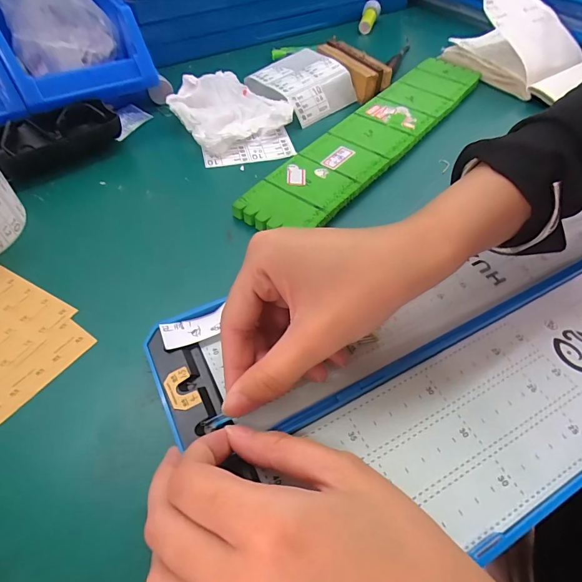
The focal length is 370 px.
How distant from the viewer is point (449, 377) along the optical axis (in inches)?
8.24

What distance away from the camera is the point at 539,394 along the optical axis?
0.671ft

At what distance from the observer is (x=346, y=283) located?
170mm

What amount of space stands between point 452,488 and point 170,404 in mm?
143

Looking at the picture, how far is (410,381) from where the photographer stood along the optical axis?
0.683ft

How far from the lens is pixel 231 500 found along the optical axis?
12.6 centimetres

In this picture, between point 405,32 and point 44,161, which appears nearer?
point 44,161

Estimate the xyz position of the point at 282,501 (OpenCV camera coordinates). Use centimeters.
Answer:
(-0.3, 7.0, 12.4)

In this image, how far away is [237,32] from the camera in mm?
485

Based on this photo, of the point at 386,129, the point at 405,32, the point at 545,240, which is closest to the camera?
the point at 545,240

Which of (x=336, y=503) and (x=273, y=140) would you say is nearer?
(x=336, y=503)

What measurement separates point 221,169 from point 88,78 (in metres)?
0.155

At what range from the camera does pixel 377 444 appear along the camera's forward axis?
187 mm

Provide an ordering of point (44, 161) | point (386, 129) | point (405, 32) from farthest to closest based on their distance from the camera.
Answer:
point (405, 32)
point (386, 129)
point (44, 161)

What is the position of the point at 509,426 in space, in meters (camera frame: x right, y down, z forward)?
(0.114, 0.071, 0.194)

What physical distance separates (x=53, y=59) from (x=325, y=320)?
379mm

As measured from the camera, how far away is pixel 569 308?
0.240m

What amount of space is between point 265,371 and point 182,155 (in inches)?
10.06

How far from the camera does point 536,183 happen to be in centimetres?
19.1

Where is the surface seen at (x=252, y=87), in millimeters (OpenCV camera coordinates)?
(-41, -215, 391)

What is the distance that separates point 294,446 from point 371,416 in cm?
5.3

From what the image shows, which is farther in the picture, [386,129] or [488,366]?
[386,129]

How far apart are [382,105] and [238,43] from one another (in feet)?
0.780
